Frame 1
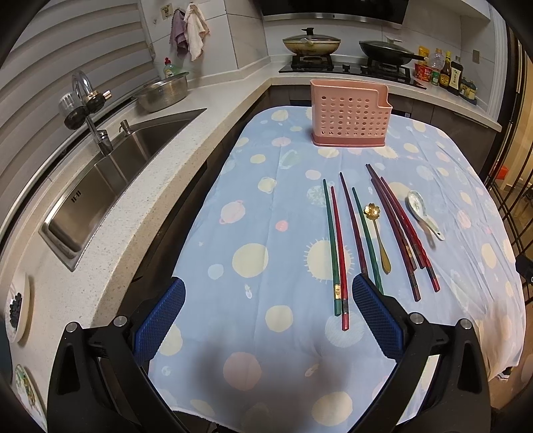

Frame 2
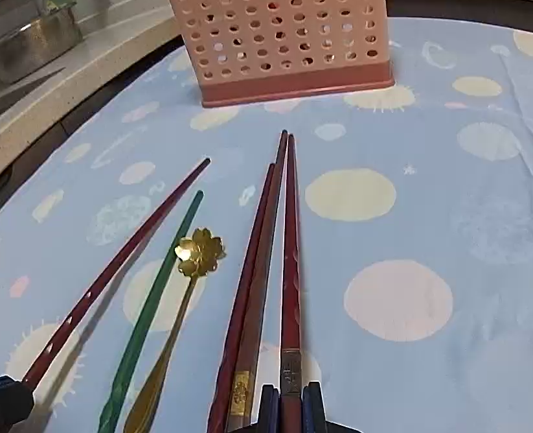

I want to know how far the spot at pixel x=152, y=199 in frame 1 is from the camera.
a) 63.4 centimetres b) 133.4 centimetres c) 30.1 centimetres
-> c)
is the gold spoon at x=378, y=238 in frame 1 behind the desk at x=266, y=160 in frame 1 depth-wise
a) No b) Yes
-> a)
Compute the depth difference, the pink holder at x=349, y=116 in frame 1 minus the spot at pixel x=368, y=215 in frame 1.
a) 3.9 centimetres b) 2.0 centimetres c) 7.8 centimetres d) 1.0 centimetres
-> c)
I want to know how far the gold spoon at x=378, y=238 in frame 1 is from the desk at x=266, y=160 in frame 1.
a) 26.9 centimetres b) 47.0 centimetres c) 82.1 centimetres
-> a)
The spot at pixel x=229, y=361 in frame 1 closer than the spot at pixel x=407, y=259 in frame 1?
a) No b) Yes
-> b)
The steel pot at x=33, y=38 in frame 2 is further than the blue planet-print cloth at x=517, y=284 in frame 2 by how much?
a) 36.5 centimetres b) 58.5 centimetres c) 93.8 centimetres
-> b)
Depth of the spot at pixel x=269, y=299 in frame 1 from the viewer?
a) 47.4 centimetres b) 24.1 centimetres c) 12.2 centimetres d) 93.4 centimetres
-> b)
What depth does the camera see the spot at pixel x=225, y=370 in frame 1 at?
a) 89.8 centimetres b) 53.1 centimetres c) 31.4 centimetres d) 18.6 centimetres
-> d)
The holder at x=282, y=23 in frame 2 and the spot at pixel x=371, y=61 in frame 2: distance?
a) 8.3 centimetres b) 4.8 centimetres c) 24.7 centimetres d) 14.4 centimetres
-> a)
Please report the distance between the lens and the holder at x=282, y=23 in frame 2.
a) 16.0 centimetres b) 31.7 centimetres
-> b)
